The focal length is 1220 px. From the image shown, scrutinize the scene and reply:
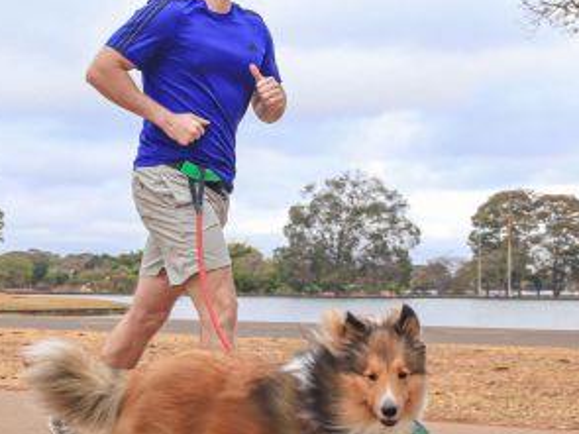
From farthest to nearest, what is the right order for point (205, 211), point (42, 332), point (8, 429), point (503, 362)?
point (42, 332) > point (503, 362) > point (8, 429) > point (205, 211)

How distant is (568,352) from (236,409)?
1248cm

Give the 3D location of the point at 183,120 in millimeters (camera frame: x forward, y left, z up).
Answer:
(5956, 520, 471)

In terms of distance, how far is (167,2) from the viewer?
619cm

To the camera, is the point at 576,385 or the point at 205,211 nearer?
the point at 205,211

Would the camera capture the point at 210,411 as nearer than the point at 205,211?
Yes

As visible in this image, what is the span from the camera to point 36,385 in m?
5.47

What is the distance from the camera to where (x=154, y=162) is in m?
6.21

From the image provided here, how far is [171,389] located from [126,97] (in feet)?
5.58

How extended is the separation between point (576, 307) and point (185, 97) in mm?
64974

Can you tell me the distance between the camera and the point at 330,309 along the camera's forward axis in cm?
477

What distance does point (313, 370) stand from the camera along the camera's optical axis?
4722mm

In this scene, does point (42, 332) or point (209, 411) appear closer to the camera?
point (209, 411)

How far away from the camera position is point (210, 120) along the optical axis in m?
6.21

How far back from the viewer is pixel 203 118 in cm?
615

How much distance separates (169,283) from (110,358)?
0.57 m

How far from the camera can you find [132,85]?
6074mm

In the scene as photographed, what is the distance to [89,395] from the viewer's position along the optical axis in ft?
17.7

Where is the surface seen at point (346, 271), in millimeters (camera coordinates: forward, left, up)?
(80088, -3720, -3609)

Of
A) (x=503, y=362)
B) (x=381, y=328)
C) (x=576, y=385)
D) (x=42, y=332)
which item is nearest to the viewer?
(x=381, y=328)

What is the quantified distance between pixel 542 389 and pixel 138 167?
684cm

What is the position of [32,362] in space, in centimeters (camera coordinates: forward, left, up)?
(551, 117, -66)

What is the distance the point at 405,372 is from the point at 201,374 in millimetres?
937
